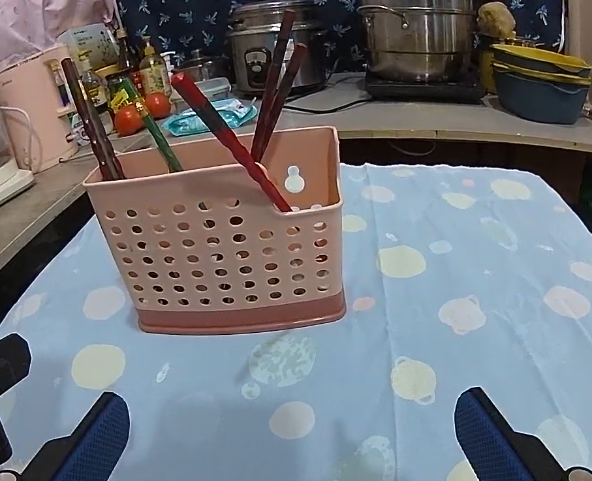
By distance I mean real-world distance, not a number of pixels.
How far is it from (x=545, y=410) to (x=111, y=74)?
1.285 m

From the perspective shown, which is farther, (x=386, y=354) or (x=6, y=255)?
(x=6, y=255)

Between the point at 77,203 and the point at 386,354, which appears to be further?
the point at 77,203

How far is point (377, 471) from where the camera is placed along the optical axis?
212mm

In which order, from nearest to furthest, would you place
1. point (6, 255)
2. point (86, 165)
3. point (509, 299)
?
point (509, 299) < point (6, 255) < point (86, 165)

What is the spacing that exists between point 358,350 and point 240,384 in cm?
9.2

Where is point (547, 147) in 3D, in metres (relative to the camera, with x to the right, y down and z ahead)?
(0.532, -0.211, 0.727)

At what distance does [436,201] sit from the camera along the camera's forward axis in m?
0.492

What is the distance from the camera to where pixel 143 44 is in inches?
42.65

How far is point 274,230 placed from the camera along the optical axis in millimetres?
283

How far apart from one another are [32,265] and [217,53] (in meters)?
1.023

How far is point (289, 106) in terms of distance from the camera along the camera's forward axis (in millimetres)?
878

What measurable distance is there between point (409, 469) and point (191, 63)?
1.229m

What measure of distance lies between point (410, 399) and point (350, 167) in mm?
412

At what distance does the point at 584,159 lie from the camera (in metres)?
0.731

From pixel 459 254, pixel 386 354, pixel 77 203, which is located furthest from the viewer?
pixel 77 203

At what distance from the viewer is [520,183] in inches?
20.94

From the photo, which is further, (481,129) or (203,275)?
(481,129)

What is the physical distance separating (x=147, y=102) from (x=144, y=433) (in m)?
0.930

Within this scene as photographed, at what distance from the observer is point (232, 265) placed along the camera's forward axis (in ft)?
0.974

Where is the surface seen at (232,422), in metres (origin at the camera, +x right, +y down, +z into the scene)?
(-0.043, 0.123, 0.254)

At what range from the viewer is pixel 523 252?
1.263 feet

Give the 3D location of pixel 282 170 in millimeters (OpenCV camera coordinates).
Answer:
(-10, -56, 323)
